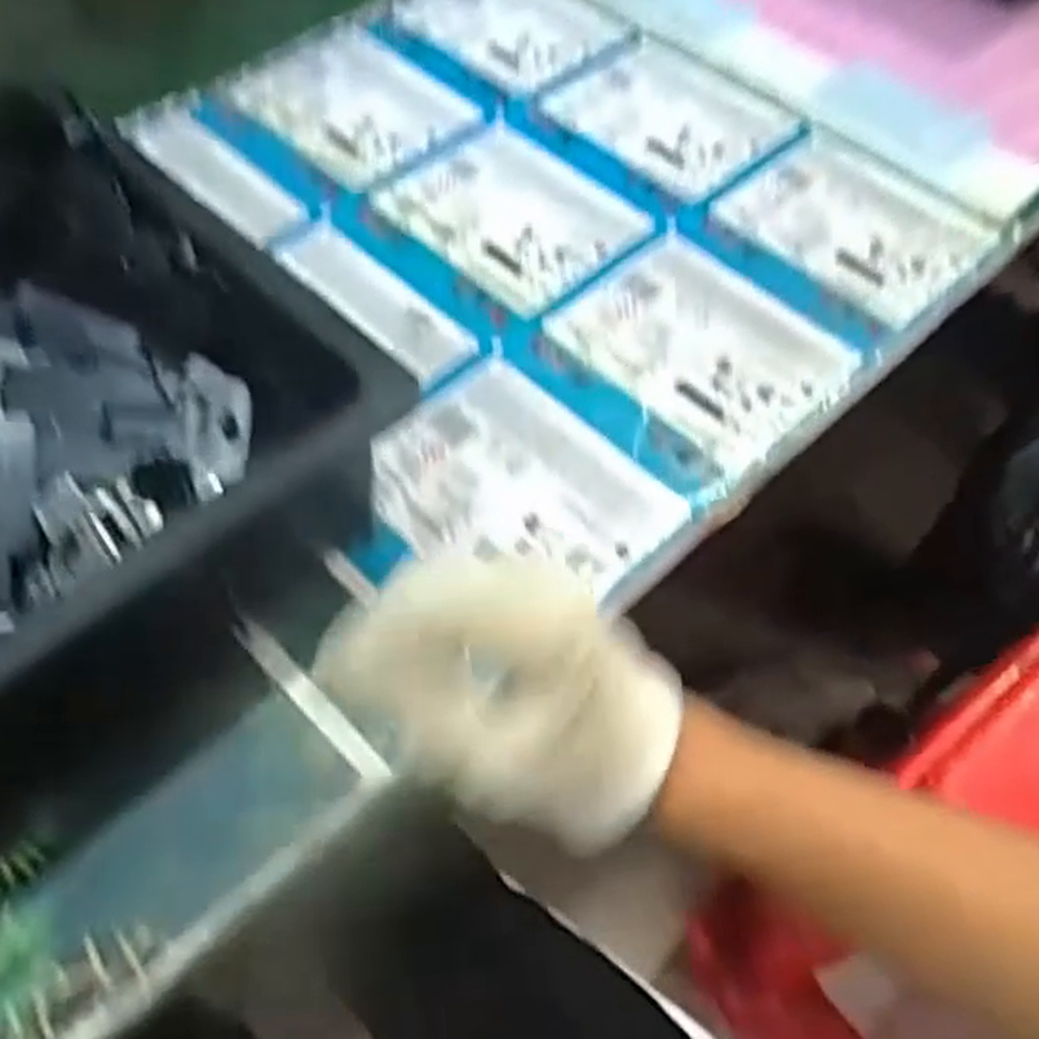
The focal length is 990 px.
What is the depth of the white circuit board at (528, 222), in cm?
58.6
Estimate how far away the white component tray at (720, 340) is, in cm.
52.7
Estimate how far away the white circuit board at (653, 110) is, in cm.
64.1
